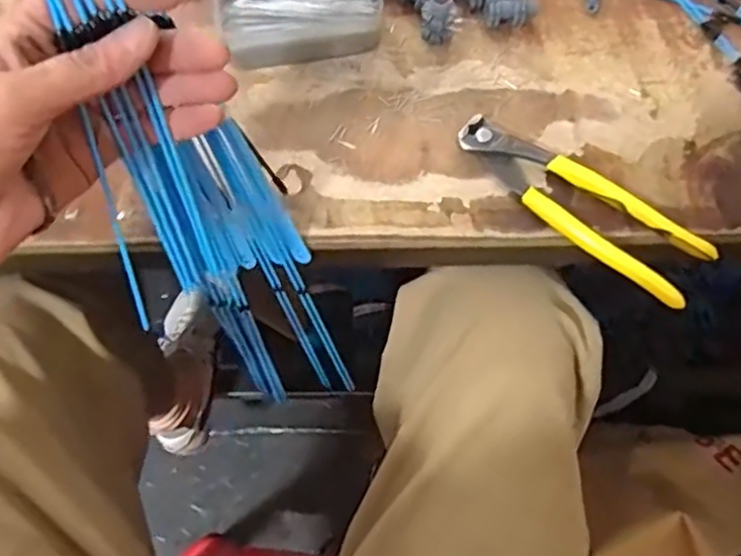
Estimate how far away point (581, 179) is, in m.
0.42
